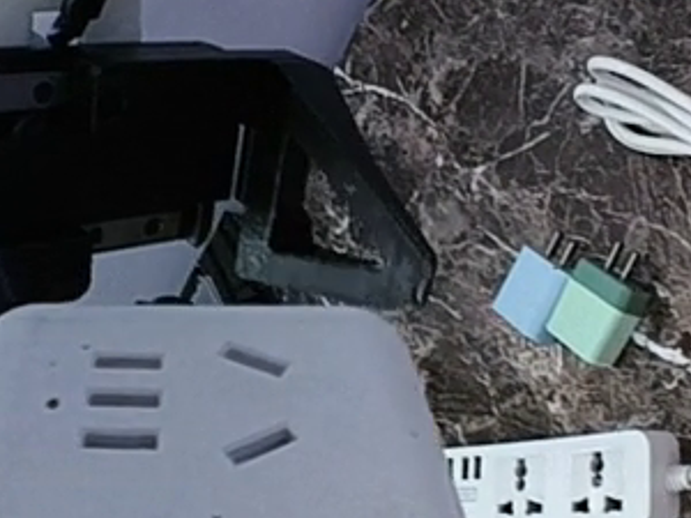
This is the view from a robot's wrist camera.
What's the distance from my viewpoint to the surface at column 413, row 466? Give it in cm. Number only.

7.7

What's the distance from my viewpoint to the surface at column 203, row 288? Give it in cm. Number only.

80.2

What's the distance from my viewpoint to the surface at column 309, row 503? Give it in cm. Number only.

7.1

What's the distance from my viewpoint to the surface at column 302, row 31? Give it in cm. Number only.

72.4

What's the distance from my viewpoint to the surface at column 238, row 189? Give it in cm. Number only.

22.9

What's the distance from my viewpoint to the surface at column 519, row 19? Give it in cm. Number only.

52.4

